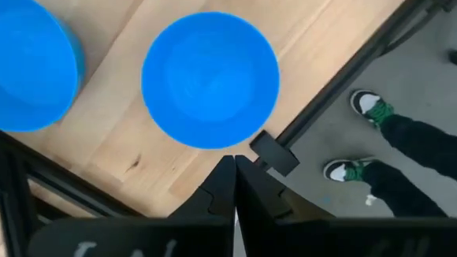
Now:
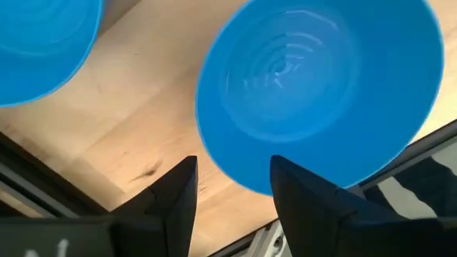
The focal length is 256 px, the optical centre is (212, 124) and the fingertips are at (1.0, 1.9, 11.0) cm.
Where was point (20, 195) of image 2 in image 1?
[67, 196]
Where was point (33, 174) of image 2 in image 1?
[72, 181]
